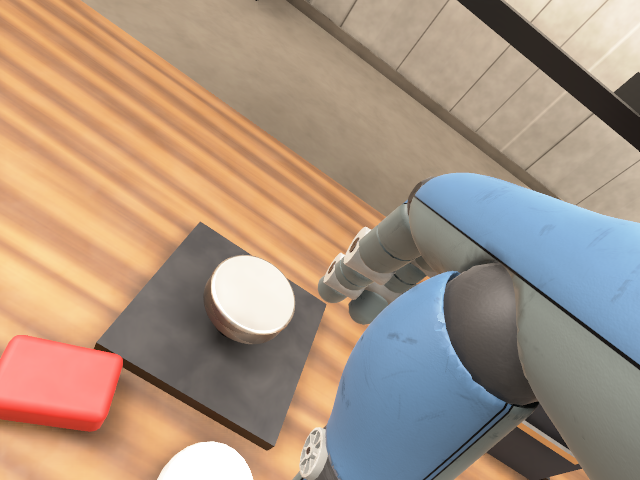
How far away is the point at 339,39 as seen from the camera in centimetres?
365.3

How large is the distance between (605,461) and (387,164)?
2.798 metres

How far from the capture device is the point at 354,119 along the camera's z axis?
2.931 m

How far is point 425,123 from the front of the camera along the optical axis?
3.576 meters

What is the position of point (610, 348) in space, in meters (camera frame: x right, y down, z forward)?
(0.052, 0.019, 0.076)

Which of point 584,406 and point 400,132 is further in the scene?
point 400,132

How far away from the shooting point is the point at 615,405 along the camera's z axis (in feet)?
0.239

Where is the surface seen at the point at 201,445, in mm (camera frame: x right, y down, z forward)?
(-109, 189, 392)

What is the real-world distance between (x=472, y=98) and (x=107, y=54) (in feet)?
11.634

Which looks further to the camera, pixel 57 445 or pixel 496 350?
pixel 57 445

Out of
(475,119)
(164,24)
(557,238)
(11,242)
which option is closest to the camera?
(557,238)

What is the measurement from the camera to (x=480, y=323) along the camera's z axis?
0.106m

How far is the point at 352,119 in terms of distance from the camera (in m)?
2.915

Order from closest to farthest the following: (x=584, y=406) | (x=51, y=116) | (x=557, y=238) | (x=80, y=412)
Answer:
(x=584, y=406), (x=557, y=238), (x=80, y=412), (x=51, y=116)

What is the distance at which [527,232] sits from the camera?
112 millimetres

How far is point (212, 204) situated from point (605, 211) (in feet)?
14.333

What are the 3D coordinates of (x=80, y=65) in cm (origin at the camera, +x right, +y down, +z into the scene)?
(-35.4, -25.8, 62.9)

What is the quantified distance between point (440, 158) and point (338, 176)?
1.255 metres

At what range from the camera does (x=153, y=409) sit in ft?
1.333

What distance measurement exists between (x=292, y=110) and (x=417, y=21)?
161.7cm

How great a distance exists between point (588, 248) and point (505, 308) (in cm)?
2.3

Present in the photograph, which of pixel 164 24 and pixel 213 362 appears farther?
pixel 164 24

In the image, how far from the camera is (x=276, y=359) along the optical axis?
0.487m
